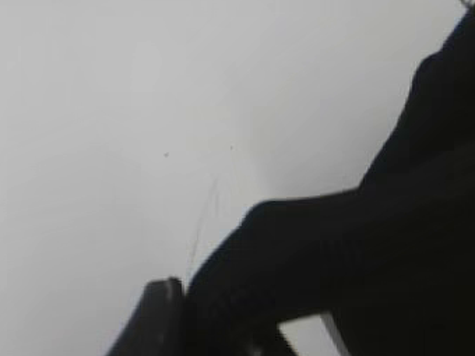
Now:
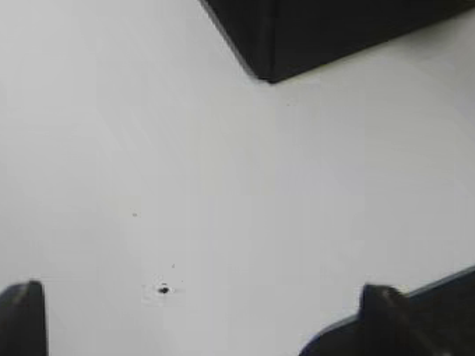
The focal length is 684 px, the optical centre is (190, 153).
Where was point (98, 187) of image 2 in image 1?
out of view
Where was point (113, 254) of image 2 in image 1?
out of view
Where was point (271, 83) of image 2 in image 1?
out of view
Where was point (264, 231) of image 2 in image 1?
out of view
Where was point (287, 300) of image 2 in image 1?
out of view
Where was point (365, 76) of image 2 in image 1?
out of view
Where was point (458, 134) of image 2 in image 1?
out of view
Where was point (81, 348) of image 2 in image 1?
out of view
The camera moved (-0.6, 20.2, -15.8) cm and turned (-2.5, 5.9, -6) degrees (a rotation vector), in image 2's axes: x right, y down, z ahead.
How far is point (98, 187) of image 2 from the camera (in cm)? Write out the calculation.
Same point in image 1: out of view, so can't triangulate
Depth by eye ≈ 39.1 cm
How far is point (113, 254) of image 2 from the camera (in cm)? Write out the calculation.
Same point in image 1: out of view, so can't triangulate
Depth by eye ≈ 37.0 cm
